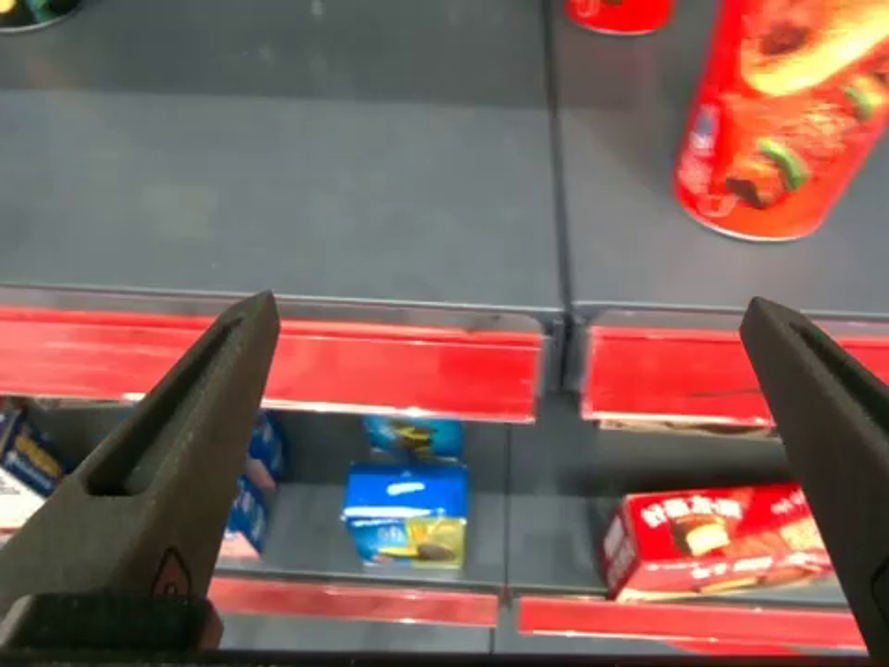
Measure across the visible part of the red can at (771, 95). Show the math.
Physical size ~ 6.5 cm
Opposite edges: (705, 76), (886, 128)
Size in the image = sqrt((886 - 705)**2 + (128 - 76)**2) = 188 px
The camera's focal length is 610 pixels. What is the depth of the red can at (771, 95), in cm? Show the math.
Depth = focal length * physical size / size in the image = 610 * 6.5 / 188 = 21.1 cm
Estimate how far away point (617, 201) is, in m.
0.266
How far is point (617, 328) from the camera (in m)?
0.227
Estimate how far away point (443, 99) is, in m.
0.316
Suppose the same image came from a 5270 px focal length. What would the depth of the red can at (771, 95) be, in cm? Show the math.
Depth = focal length * physical size / size in the image = 5270 * 6.5 / 188 = 182.2 cm
